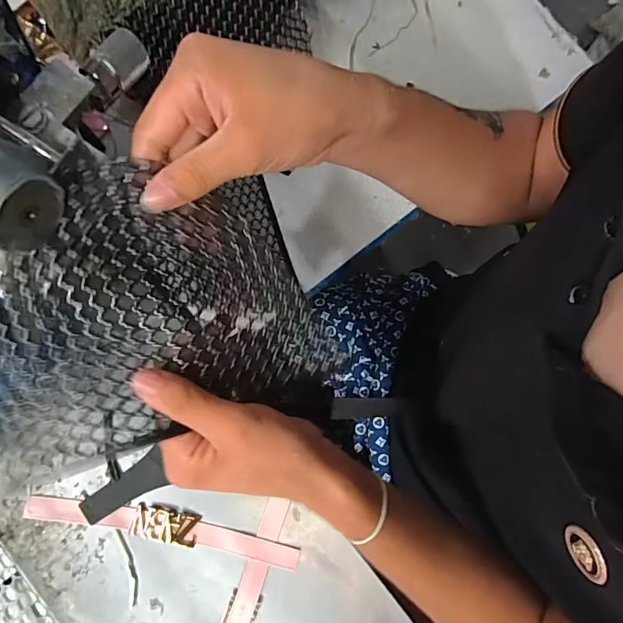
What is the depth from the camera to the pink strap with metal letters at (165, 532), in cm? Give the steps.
Edge pixels: (27, 499), (301, 552)
True span across the view ≈ 25.8 cm
Span in the image = √((301 - 27)² + (552 - 499)²) = 279 px
Focal length ≈ 440 px
Depth = focal length × true span / span in the image = 440 × 25.8 / 279 = 40.7 cm
